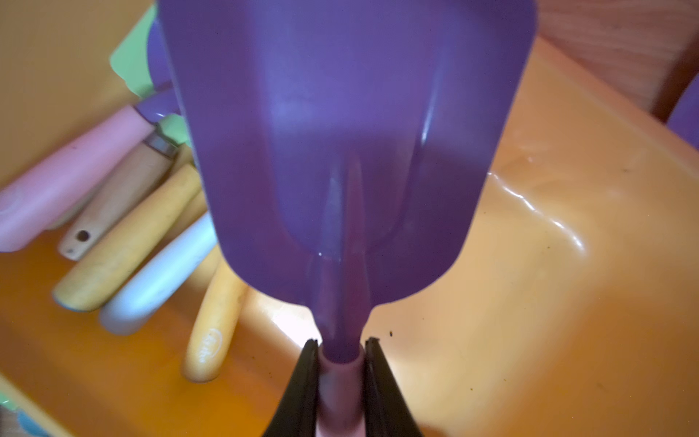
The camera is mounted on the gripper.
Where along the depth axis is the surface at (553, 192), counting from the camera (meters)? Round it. around 0.15 meters
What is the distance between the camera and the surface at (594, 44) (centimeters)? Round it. around 16 centimeters
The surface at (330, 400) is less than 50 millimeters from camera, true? no
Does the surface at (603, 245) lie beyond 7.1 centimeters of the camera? yes
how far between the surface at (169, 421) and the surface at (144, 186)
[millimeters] around 128 millimeters
